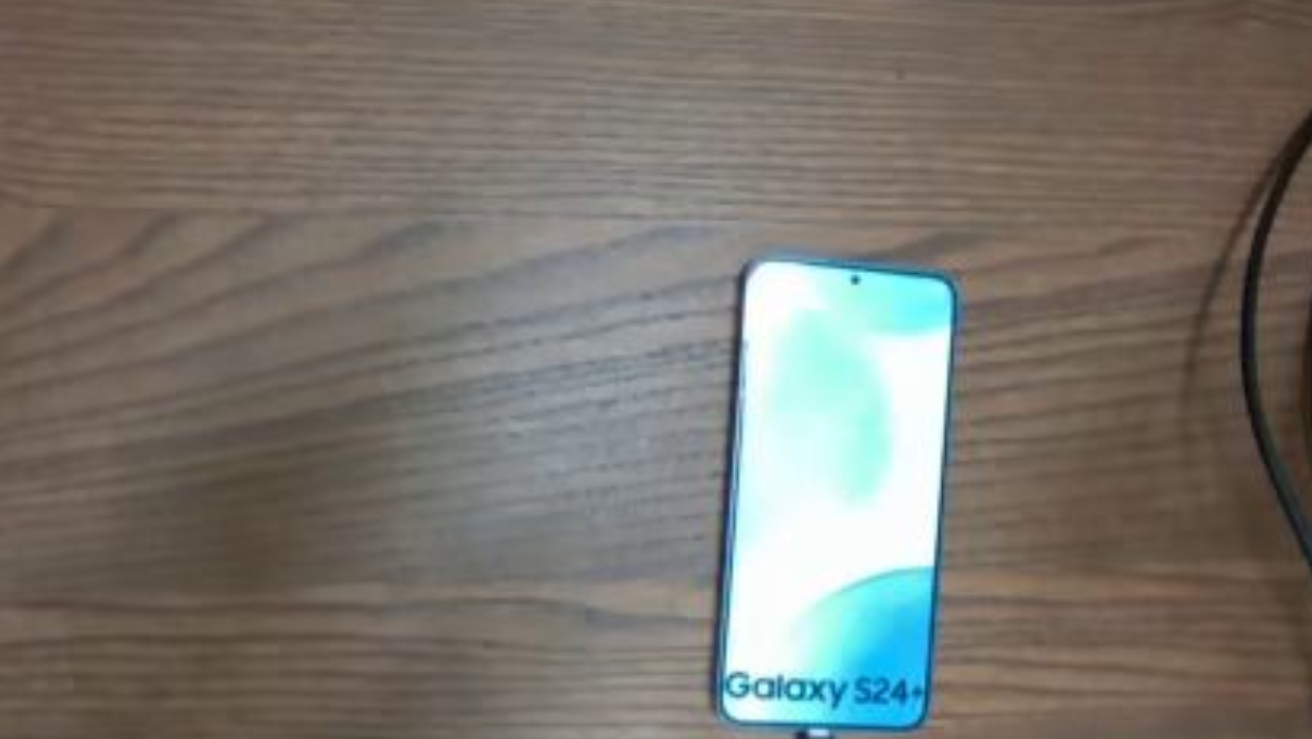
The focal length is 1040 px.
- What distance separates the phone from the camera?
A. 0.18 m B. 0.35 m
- B.
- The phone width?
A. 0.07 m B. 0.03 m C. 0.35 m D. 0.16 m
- A.
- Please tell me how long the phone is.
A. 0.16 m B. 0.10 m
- A.
